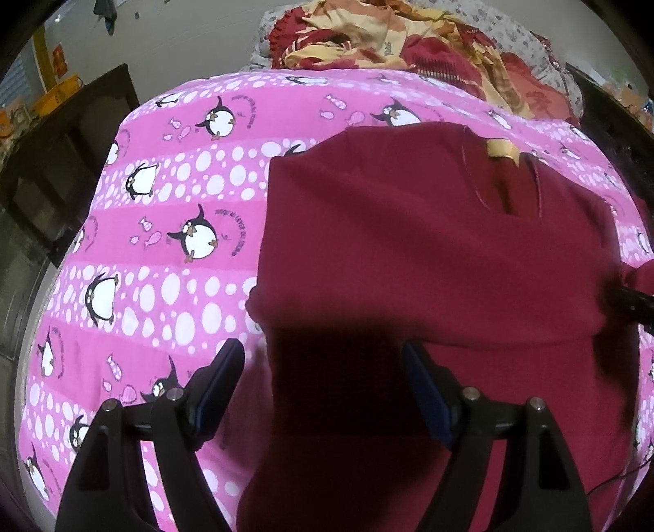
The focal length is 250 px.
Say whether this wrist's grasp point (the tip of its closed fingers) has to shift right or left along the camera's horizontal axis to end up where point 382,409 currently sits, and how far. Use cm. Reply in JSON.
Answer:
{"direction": "right", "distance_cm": 3.3}

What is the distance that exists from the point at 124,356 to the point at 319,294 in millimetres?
164

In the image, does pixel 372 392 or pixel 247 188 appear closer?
pixel 372 392

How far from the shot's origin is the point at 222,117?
21.8 cm

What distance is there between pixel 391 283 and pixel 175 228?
7.43 inches

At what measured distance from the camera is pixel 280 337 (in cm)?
14.4

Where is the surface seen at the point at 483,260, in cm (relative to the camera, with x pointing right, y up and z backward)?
(11.0, 1.0, -14.7)

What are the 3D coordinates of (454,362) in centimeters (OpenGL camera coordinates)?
(8.0, -5.4, -13.2)

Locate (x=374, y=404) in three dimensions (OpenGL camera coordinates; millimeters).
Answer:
(29, -72, -125)

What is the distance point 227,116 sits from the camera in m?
0.217

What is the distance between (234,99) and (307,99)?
84 millimetres

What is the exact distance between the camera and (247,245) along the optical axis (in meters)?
0.193

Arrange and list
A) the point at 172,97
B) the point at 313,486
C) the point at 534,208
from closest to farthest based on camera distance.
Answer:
1. the point at 313,486
2. the point at 534,208
3. the point at 172,97

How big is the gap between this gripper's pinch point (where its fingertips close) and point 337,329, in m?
0.014

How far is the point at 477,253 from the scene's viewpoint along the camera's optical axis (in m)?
0.149

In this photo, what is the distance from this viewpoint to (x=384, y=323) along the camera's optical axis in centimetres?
14.0

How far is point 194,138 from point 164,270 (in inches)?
6.08

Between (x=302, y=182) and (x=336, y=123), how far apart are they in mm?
78

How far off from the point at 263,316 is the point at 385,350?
2.98 inches

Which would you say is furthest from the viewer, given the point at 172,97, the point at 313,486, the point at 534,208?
the point at 172,97

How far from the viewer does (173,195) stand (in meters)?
0.213

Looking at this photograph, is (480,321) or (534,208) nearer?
(480,321)

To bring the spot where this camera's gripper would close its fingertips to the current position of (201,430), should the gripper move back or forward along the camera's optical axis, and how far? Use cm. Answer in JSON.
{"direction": "back", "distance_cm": 6.6}

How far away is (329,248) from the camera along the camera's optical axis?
0.168m

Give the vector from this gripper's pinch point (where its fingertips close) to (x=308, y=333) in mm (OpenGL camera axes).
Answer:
(-8, 1, -11)

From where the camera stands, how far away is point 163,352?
0.491 ft

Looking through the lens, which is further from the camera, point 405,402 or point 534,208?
point 534,208
